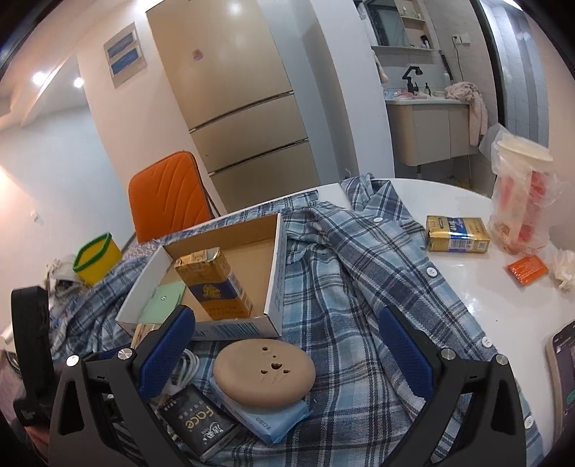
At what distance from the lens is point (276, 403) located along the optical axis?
12.0 cm

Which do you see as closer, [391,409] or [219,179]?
[391,409]

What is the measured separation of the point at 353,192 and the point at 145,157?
162.8cm

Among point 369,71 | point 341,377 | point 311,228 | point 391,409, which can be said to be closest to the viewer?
point 391,409

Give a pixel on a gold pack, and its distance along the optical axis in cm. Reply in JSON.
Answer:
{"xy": [456, 234], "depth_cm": 20.7}

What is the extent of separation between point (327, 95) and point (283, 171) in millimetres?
626

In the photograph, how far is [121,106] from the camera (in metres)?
1.06

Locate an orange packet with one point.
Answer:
(528, 268)

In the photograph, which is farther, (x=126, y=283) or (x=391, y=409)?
(x=126, y=283)

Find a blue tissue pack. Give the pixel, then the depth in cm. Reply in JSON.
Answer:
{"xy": [273, 420], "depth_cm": 11.6}

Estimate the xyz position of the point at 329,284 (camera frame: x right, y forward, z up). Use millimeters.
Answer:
(43, 225, -44)

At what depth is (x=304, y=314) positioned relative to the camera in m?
0.23

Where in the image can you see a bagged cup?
[521,201]

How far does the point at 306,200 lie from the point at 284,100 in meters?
0.70

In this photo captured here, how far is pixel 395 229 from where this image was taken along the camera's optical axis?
0.806 feet

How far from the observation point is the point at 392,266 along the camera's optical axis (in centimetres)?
19.1

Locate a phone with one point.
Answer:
(564, 366)

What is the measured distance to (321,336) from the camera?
0.644 ft

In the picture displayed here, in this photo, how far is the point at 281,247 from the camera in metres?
0.28

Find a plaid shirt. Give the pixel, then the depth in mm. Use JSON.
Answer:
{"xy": [359, 280], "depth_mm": 206}

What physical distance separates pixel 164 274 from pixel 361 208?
364mm

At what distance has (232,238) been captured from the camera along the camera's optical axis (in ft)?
1.17

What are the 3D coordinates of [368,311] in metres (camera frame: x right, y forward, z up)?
(0.075, 0.188, -0.065)
